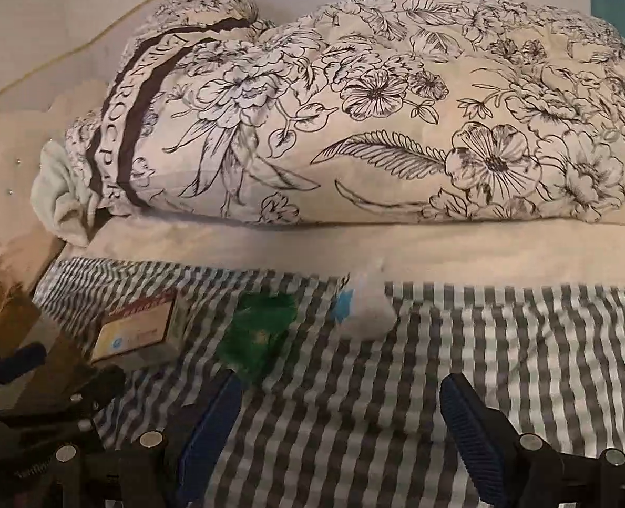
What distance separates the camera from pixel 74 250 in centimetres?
55.4

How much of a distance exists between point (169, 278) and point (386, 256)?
0.845 feet

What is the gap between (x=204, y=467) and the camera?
0.235 ft

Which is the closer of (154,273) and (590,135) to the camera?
(590,135)

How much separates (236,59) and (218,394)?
427 mm

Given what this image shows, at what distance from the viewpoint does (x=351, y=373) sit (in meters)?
0.232

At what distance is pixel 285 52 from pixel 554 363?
433 millimetres

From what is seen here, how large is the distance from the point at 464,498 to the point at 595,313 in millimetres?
181

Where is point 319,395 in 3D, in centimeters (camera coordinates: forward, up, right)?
(22.3, -10.4, 0.4)

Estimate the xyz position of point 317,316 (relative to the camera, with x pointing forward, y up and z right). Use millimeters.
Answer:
(281, -55, 4)

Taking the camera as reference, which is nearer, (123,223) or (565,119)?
(565,119)

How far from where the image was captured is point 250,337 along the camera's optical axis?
0.253m

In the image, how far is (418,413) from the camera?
193mm

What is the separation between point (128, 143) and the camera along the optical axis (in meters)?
0.384

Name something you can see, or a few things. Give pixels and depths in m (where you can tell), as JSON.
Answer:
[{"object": "cardboard box", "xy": [1, 315]}, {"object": "medicine box", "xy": [140, 331], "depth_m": 0.275}, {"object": "pale green cloth", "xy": [56, 189]}, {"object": "folded floral quilt", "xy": [395, 120], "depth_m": 0.299}, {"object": "toy", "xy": [366, 310], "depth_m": 0.234}, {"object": "green bag", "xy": [258, 336], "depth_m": 0.251}]

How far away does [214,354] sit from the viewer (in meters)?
0.274

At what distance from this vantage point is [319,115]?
31.8cm
